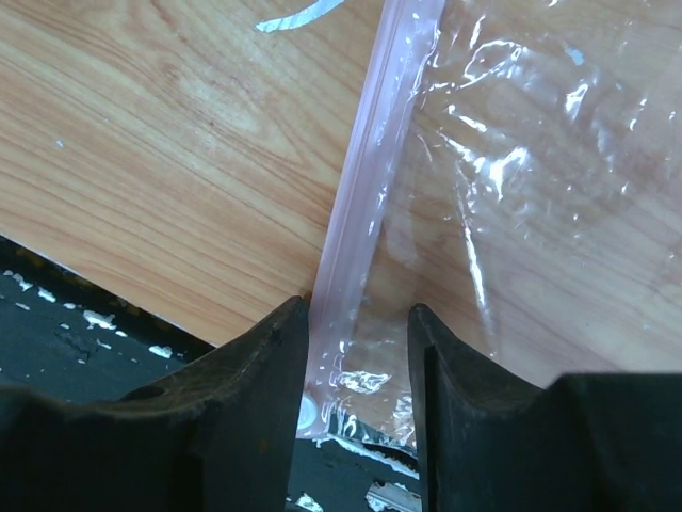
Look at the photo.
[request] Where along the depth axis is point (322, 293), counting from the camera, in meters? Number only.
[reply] 0.150
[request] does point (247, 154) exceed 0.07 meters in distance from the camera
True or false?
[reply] true
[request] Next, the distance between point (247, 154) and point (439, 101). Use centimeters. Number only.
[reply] 5.8
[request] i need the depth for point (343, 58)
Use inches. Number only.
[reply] 4.9
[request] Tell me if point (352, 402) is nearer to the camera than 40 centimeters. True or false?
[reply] true
